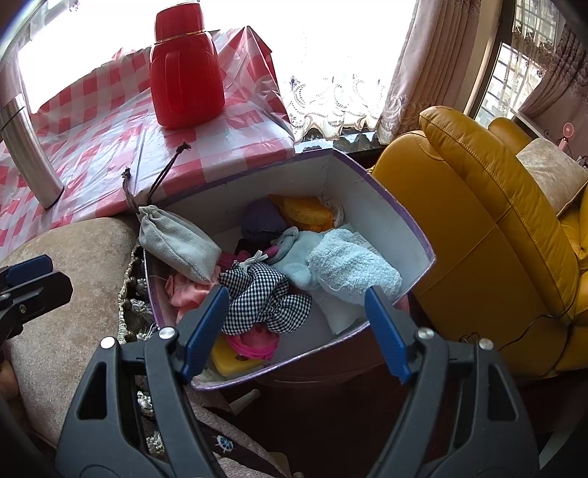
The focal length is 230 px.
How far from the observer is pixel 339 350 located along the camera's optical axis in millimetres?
278

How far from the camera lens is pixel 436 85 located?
80.9 cm

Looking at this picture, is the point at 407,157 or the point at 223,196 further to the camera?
the point at 407,157

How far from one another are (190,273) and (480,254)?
1.813ft

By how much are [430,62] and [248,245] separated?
44.20 inches

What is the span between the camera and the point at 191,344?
0.07 meters

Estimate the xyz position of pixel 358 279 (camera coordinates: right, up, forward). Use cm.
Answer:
(6.2, -5.1, 22.0)

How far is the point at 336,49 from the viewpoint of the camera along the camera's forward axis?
2.339ft

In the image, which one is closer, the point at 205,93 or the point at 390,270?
the point at 390,270

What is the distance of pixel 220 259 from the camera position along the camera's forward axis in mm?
289

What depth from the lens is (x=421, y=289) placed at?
1.997 ft

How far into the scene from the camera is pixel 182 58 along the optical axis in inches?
8.98

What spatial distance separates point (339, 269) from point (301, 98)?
916 millimetres

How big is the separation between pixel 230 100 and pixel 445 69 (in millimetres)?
1055

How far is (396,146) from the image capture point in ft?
1.80

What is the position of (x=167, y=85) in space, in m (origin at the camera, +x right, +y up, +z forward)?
(-0.185, 0.205, 0.236)

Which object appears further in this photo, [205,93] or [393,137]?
[393,137]

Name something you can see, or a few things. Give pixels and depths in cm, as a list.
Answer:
- yellow leather armchair (478,239): 38.4 cm
- pink garment (187,291): 20.1 cm
- light blue towel (353,268): 23.0 cm
- grey drawstring pouch (180,243): 21.4 cm
- light blue plush toy (294,254): 28.6 cm
- black-and-white checked cloth (265,294): 22.9 cm
